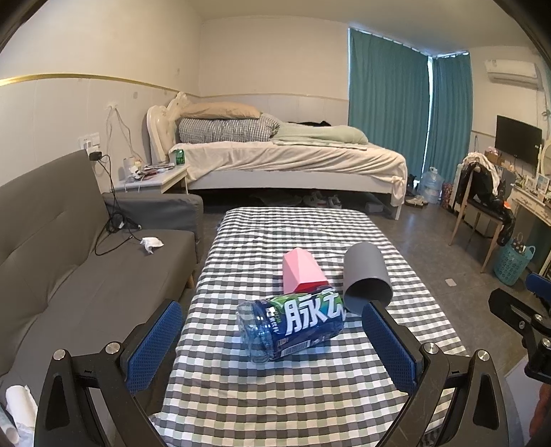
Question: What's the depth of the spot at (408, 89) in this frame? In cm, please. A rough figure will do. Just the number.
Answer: 259

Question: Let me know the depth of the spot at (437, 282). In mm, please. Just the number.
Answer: 1045

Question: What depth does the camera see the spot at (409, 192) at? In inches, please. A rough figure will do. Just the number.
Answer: 105

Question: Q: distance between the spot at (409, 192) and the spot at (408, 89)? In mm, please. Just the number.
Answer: 1779

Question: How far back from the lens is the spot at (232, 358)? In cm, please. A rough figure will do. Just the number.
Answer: 21

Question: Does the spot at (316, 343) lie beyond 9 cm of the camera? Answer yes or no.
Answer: Yes.

